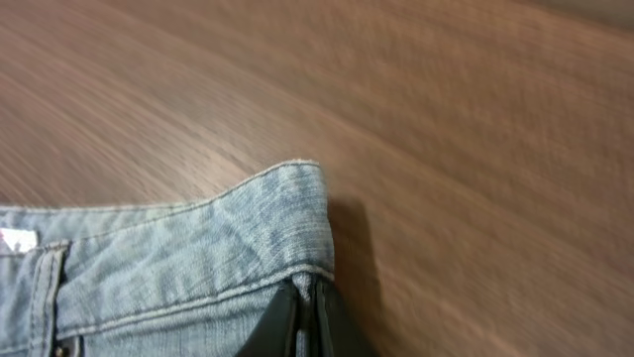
Input: Say whether the denim @ x=146, y=281 is left of the gripper.
a. No
b. Yes
Output: b. Yes
Input: Still short of the denim @ x=146, y=281 after the jaws advance 74 mm straight ahead?
a. Yes
b. No
Output: b. No
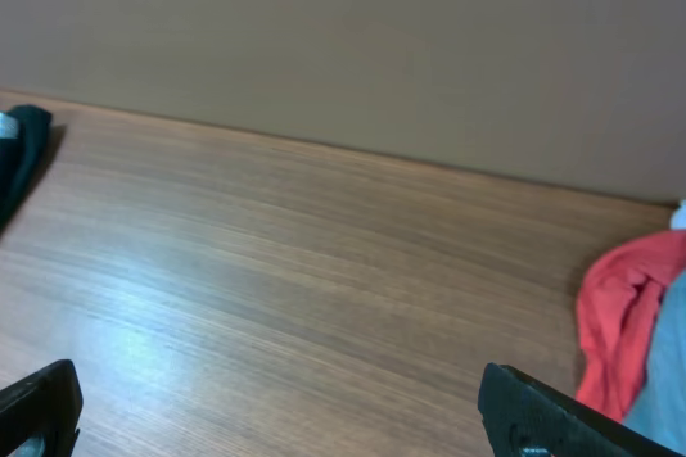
Input: Say whether the denim @ x=666, y=417 is left of the gripper.
a. No
b. Yes
Output: a. No
Input: Still short of the denim @ x=666, y=417 after the jaws advance 69 mm straight ahead?
a. Yes
b. No
Output: a. Yes
